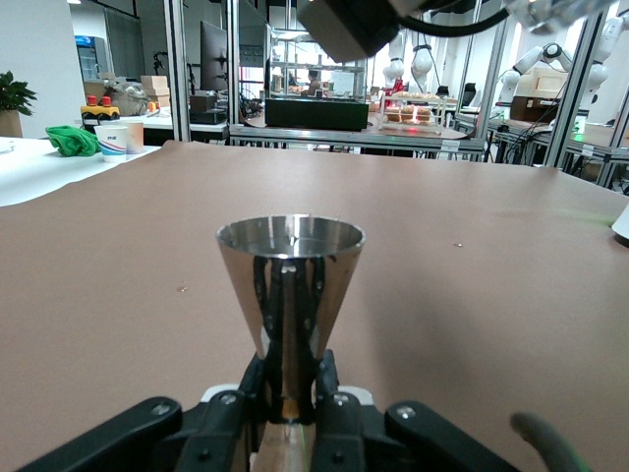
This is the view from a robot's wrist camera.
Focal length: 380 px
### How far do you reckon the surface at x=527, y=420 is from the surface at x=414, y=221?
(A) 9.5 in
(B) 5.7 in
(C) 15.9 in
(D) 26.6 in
C

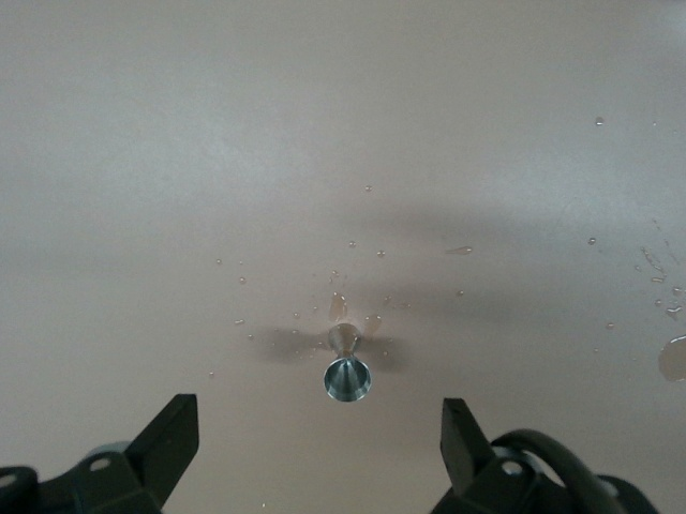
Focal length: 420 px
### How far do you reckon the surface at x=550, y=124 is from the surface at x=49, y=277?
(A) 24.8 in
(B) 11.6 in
A

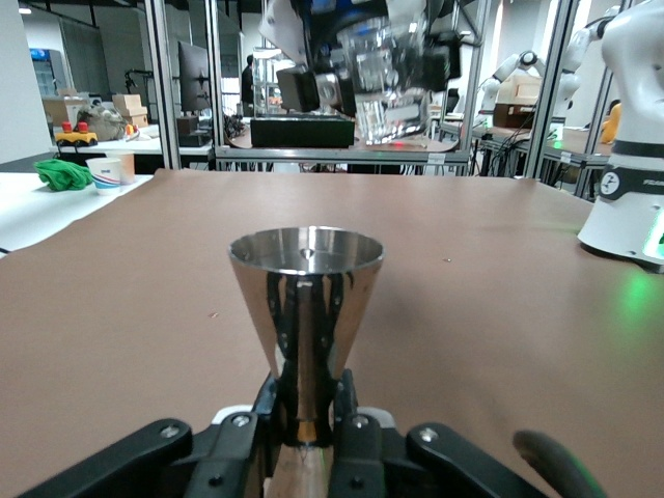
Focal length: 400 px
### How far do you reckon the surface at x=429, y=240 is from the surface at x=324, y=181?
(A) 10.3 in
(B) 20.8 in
B

